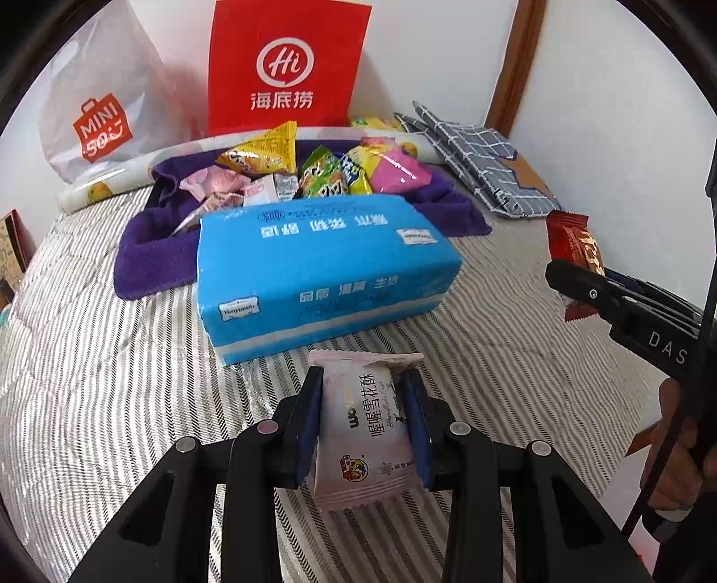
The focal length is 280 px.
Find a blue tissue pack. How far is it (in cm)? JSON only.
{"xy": [292, 274], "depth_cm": 12.8}
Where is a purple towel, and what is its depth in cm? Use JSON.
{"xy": [153, 262], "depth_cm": 15.6}
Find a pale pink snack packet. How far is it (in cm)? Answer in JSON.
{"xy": [364, 456], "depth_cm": 9.0}
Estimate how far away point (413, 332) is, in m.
0.19
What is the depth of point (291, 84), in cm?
30.2
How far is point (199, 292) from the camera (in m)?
0.11
